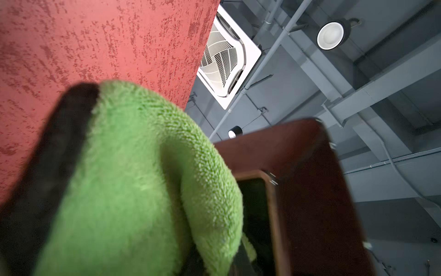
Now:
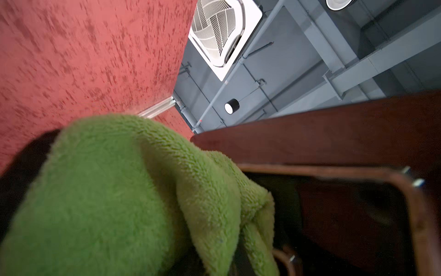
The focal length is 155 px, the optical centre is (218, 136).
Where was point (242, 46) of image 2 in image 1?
[244, 78]
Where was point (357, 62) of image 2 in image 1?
[354, 93]
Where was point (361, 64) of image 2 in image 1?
[357, 94]
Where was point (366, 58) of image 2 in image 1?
[362, 89]
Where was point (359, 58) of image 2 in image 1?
[355, 88]
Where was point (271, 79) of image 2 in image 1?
[272, 107]
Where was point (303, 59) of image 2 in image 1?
[302, 89]
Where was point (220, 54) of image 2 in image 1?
[223, 86]
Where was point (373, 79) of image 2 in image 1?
[371, 107]
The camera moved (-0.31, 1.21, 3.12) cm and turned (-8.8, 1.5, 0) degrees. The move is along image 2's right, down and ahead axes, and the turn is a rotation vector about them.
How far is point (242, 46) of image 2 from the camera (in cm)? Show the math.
In image 1: (244, 78)
Lens distortion: small, but non-square pixels can throw off triangulation
Estimated depth ≈ 166.8 cm
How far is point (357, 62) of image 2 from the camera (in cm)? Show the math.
In image 1: (354, 93)
Lens distortion: small, but non-square pixels can throw off triangulation
Estimated depth ≈ 127.7 cm
